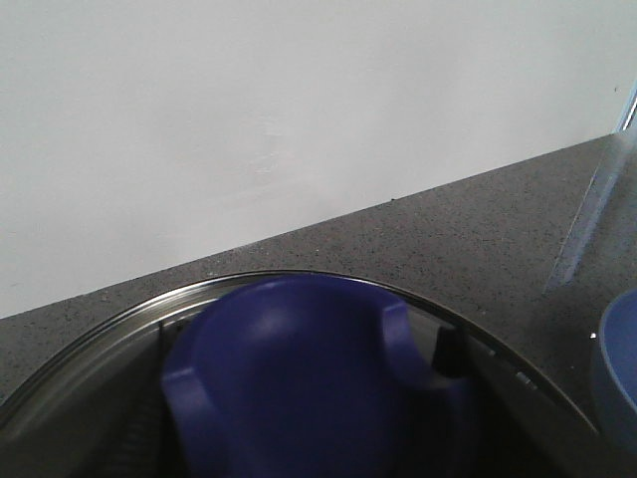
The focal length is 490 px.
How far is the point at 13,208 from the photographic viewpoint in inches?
12.45

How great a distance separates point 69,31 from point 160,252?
17.6 cm

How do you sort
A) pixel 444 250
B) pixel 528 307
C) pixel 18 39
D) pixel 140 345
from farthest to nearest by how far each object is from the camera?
pixel 444 250 > pixel 528 307 > pixel 18 39 > pixel 140 345

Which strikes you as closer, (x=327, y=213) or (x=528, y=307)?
(x=528, y=307)

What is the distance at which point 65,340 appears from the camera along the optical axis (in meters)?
0.341

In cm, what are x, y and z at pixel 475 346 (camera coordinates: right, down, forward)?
(3.1, 2.5, 9.8)

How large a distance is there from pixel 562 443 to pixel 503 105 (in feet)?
1.627

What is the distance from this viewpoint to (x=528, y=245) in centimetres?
46.0

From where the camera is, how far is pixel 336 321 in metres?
0.106

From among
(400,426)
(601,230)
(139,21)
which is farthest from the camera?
(601,230)

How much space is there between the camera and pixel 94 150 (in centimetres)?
32.1

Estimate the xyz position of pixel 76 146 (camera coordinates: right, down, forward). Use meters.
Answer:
(-0.154, -0.046, 0.314)

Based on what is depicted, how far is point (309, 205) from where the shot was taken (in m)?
0.450

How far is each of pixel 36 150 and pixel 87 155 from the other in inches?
1.12

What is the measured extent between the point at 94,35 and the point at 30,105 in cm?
5.5

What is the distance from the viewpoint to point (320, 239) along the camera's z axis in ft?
1.472

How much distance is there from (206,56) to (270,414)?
27.9 cm

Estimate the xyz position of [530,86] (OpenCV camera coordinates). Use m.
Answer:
(0.221, -0.139, 0.518)

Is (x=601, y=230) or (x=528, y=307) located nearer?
(x=528, y=307)

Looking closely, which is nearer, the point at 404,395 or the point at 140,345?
the point at 404,395

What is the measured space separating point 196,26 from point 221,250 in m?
0.187

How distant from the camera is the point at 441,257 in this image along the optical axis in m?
0.440

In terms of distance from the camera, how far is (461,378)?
0.094 meters
